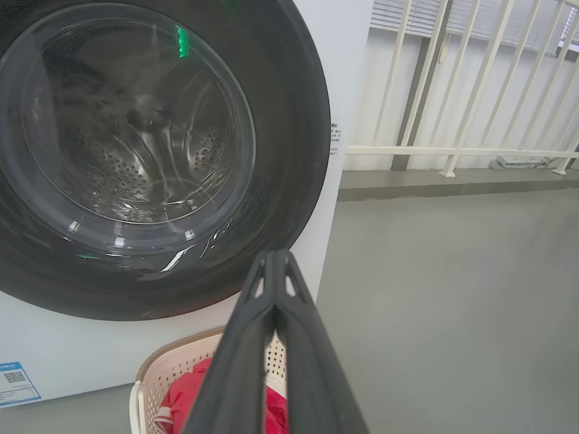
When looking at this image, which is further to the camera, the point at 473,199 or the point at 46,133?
the point at 473,199

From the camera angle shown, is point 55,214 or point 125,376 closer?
point 55,214

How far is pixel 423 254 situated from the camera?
114.8 cm

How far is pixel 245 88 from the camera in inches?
14.26

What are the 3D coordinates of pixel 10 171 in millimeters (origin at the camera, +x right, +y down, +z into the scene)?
(-314, -52, 310)

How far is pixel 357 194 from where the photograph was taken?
1434 millimetres

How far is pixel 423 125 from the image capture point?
5.013 feet

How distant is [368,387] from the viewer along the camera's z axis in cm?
60.4

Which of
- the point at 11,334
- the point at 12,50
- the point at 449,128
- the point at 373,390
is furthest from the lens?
the point at 449,128

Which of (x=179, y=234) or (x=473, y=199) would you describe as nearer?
(x=179, y=234)

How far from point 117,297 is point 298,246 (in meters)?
0.278

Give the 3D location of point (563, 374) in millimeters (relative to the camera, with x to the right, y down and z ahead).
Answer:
(708, 407, 739)

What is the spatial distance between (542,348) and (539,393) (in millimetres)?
190

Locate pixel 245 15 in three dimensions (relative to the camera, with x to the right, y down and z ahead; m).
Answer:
(-0.045, -0.206, 0.305)

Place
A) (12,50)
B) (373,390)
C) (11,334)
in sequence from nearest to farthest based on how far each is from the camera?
(12,50)
(11,334)
(373,390)

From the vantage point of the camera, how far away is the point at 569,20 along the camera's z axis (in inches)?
57.39

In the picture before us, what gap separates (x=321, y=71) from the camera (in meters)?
0.340

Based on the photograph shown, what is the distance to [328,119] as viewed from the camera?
0.371 metres

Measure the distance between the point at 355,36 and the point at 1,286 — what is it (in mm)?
518

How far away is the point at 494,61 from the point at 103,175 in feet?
5.810

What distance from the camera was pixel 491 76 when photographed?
58.79 inches

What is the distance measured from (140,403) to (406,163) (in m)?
1.567

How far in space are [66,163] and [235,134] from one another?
0.217 metres
